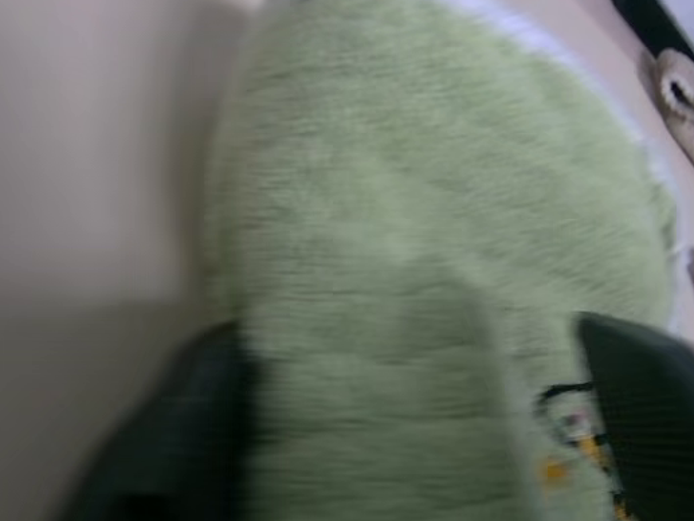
Work out how far the spot at (414, 411) is from the camera's viewpoint. Give it in centimetres. Just the number.
8.9
Does the spot at (344, 450) lie farther from the camera than the spot at (365, 198)? (Y/N)
N
Check whether the distance from the camera to the spot at (6, 69) is below 7.8 centimeters. (Y/N)
N
I need to know: is the spot at (138, 152) over 20 centimeters from the camera? (Y/N)
N
Distance of the spot at (6, 69) relative to the spot at (414, 411) in centimetres? Just the number.
10.1
how far away is the spot at (513, 279) from the camera in this shot
Give it in centimetres. Just the number.
12.0
Depth of the spot at (376, 148) from the viewer in centimetres? Just the number.
11.0
